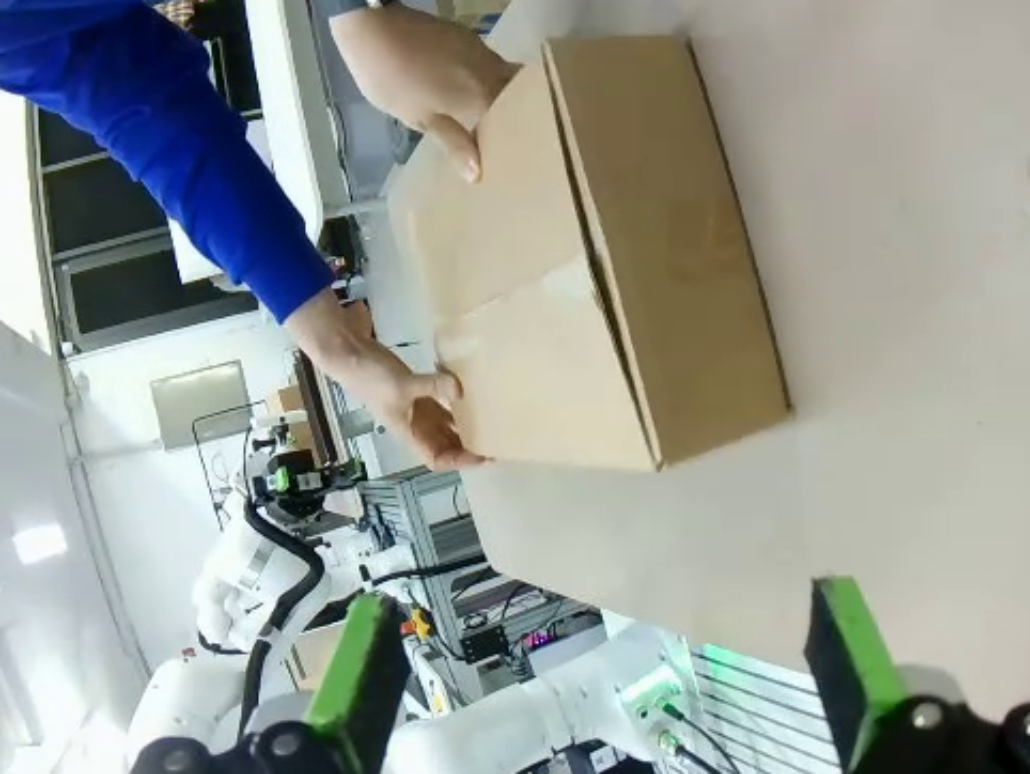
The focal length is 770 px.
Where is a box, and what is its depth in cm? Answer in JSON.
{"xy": [592, 289], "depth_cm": 42.0}
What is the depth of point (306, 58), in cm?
172.0
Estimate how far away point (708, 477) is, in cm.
57.1
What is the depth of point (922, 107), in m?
0.323
